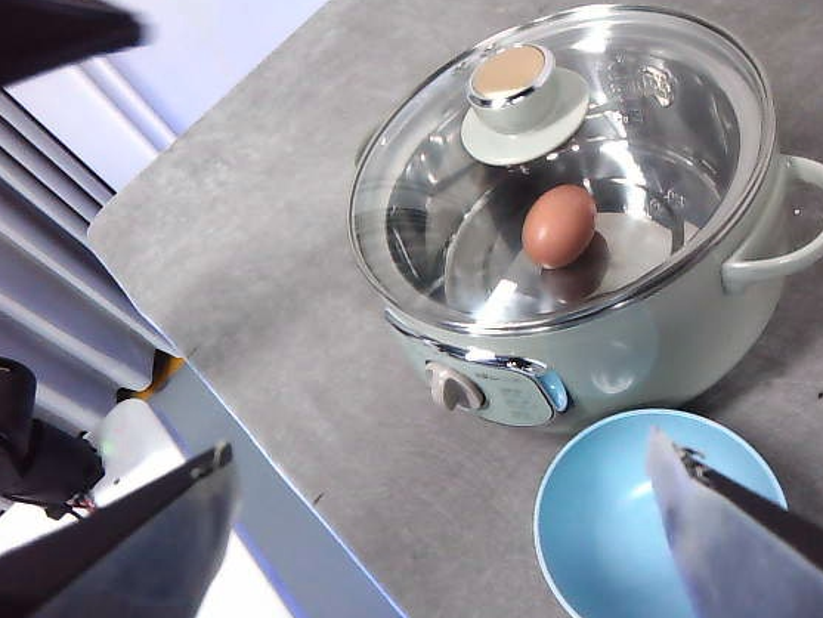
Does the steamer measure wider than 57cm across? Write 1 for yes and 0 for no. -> 0
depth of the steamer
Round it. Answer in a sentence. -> It's 32cm away.
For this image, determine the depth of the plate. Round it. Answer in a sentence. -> The plate sits about 36cm away.
